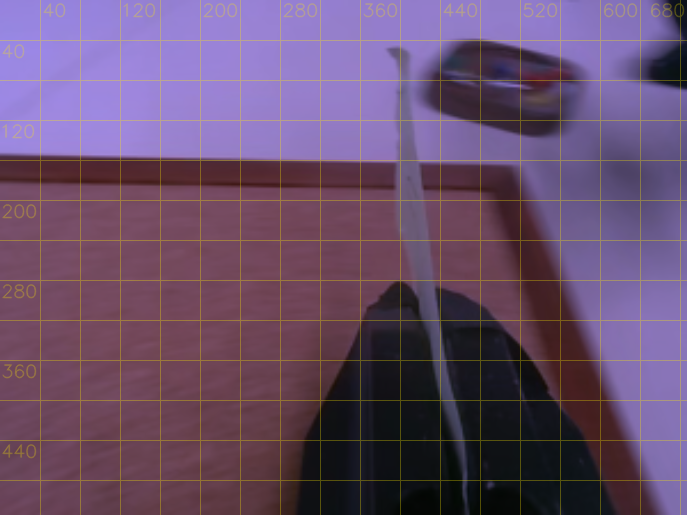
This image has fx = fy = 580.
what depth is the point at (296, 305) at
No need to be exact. About 21 cm.
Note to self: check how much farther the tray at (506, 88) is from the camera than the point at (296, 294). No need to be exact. Depth difference is 11 cm.
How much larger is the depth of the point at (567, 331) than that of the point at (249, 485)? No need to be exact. It's 4 cm deeper.
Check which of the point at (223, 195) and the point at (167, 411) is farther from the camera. The point at (223, 195) sits farther back.
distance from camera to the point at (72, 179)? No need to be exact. Estimated at 27 cm.
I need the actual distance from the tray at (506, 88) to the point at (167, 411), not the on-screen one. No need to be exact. Close to 26 cm.
